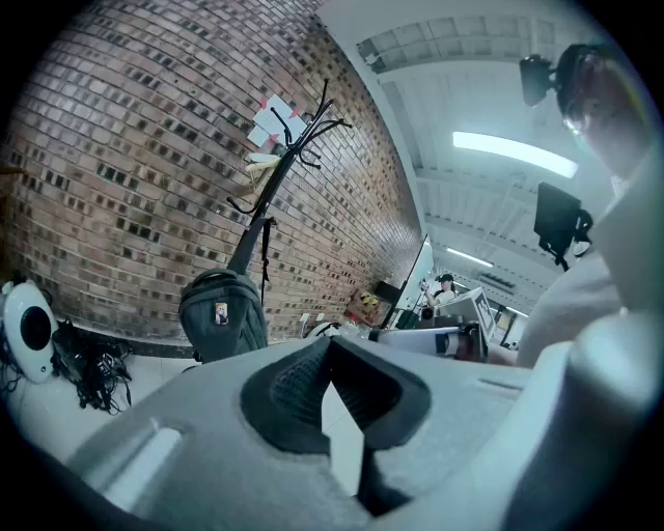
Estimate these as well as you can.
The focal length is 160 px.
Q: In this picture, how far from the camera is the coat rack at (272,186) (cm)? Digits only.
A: 58.1
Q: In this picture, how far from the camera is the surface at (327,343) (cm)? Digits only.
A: 9.9
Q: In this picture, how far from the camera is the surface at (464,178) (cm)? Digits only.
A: 181.2
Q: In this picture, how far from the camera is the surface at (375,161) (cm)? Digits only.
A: 136.4
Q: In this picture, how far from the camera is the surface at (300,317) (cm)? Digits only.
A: 140.5
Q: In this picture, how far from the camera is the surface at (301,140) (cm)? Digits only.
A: 57.5
